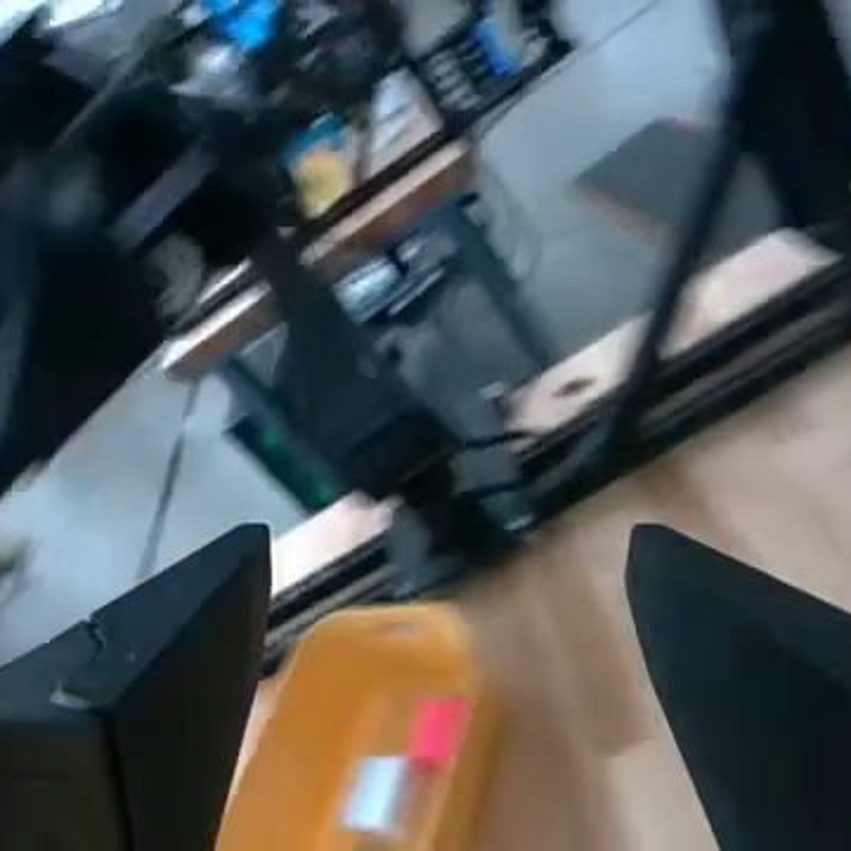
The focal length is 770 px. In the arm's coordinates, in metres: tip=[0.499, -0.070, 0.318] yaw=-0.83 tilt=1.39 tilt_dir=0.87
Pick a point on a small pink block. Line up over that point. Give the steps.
Small pink block: at (440, 722)
Spot straight below the gripper: below the image
Offset right in the image: about -0.195 m
Offset up in the image: about 0.239 m
Image right, in the arm's axes = (cos(yaw), sin(yaw)) = (cos(-0.83), sin(-0.83)) = (0.675, -0.738)
Image up, in the arm's axes = (-sin(yaw), cos(yaw)) = (0.738, 0.675)
Move = offset right * image right + offset up * image up = -0.195 * (0.675, -0.738) + 0.239 * (0.738, 0.675) = (0.045, 0.305) m
Goal = tip + move = (0.499, -0.070) + (0.045, 0.305) = (0.544, 0.235) m
Length of the move = sqrt(0.045^2 + 0.305^2) = 0.308 m
Lined up to begin with (within 0.02 m)? 0.308 >= 0.02, so no
